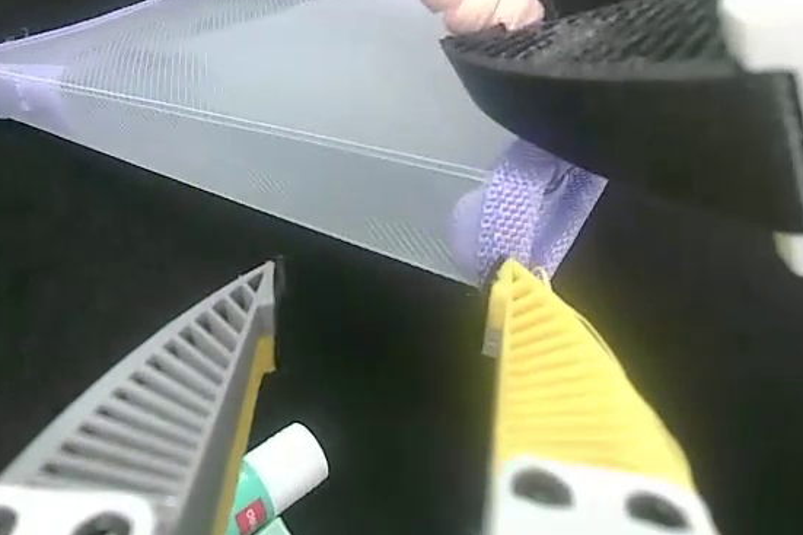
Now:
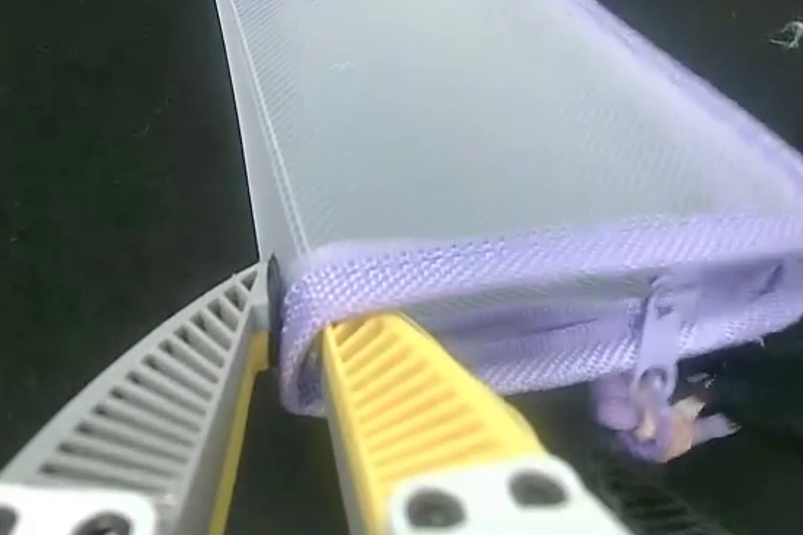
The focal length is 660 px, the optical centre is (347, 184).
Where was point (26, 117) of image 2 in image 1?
out of view
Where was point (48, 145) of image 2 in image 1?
out of view
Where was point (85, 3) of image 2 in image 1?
out of view
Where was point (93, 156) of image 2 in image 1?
out of view
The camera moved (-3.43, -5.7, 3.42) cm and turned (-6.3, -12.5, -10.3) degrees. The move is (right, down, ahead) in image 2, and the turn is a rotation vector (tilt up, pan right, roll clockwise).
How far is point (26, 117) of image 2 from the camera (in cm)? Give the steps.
Match in image 1: out of view, so can't triangulate
Depth ≈ 23.1 cm
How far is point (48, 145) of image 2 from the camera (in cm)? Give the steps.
Match in image 1: out of view, so can't triangulate
Depth ≈ 22.8 cm
